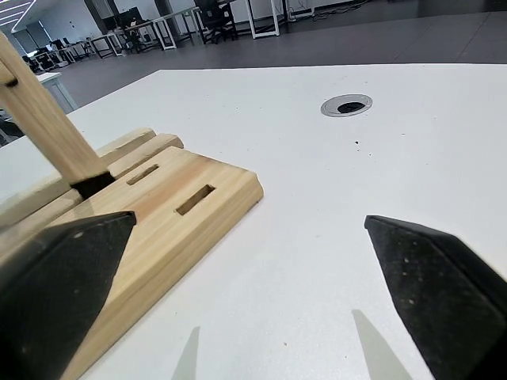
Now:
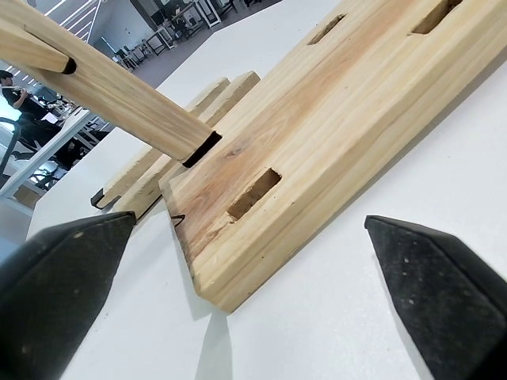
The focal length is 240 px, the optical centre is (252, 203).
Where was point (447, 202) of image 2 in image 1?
[259, 287]
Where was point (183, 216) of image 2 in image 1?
hidden
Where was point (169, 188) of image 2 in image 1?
hidden
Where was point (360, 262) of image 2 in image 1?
[197, 326]
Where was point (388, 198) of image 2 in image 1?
[230, 277]
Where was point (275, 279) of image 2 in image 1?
[134, 335]
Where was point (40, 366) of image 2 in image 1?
on the gripper
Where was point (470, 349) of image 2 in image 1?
on the gripper
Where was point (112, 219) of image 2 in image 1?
on the gripper
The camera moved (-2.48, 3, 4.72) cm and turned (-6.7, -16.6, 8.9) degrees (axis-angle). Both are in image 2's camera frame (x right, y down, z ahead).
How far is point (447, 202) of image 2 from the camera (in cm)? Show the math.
Same point in image 1: (259, 287)
Lens distortion: small
With the camera's turn undone = (259, 287) rotated by (6.7, 16.6, -8.9) degrees = (341, 253)
Parallax in x = 341 - 447 = -106 px
Pixels from centre = 341 - 252 = 89 px
Depth = (focal length * move right - pixels from centre * move ahead) / parallax = (240 * (-2.48) - 89 * 4.72) / (-106) = (-595.2 - 420.08) / (-106) = -1015.28 / (-106) = 9.6 cm
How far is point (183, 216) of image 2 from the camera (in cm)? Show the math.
Same point in image 1: hidden, so can't triangulate
Estimated depth ≈ 15.5 cm
